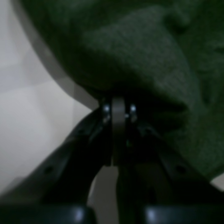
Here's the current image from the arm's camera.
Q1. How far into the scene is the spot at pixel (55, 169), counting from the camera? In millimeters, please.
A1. 61 mm

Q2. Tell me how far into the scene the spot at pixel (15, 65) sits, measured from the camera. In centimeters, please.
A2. 10.9 cm

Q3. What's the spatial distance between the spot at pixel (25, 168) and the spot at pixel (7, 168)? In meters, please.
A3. 0.010 m

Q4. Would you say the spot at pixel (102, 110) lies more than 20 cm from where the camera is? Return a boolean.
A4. False

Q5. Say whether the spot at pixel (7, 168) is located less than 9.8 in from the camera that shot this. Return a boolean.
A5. True

